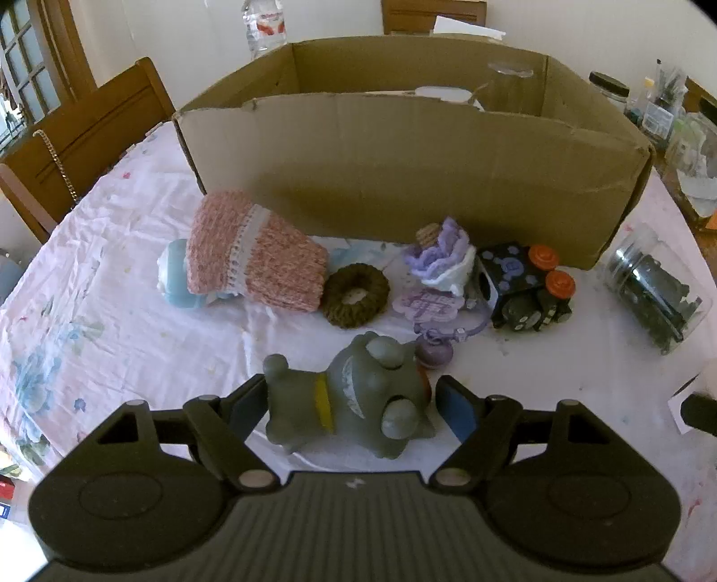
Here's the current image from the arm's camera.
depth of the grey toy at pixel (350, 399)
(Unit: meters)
0.123
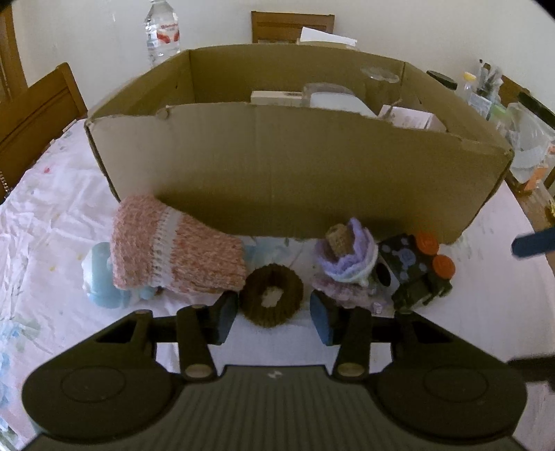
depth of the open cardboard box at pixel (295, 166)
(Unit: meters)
0.140
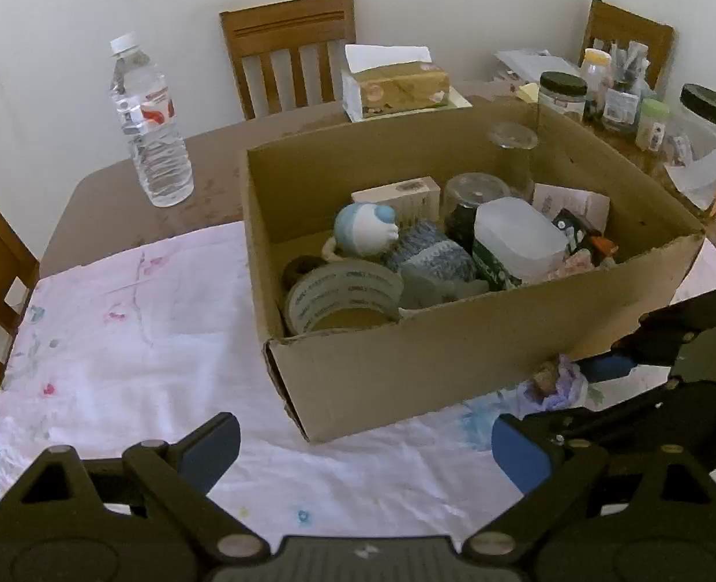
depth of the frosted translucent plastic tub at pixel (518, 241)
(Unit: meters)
0.258
